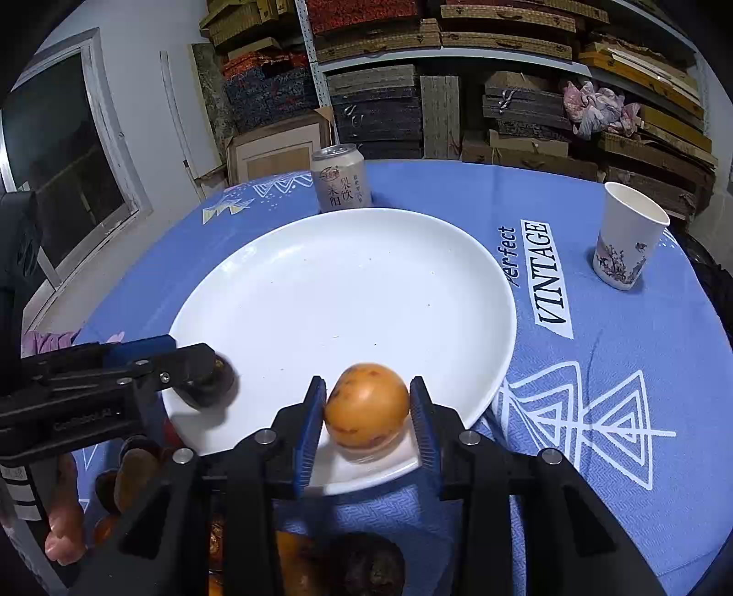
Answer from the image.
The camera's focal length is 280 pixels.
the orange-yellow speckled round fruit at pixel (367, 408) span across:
3.2 centimeters
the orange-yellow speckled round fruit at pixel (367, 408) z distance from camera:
10.2 centimeters
